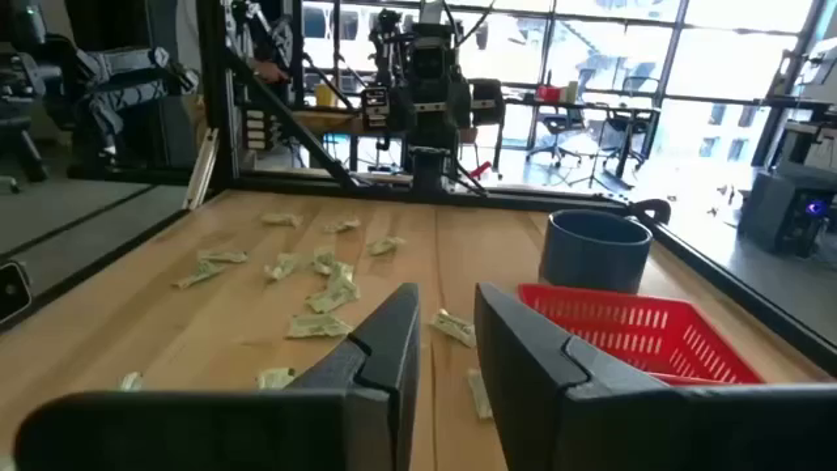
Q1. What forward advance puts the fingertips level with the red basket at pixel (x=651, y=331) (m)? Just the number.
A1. 0.225

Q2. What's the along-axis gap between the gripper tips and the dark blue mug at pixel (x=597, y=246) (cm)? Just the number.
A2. 28.6

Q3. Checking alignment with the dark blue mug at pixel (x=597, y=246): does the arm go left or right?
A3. right

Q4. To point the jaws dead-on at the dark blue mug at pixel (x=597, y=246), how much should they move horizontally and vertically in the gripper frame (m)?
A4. right: 0.165, then down: 0.101

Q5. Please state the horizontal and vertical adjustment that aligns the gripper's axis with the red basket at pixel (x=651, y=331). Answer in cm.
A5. right: 19.8, then down: 15.7

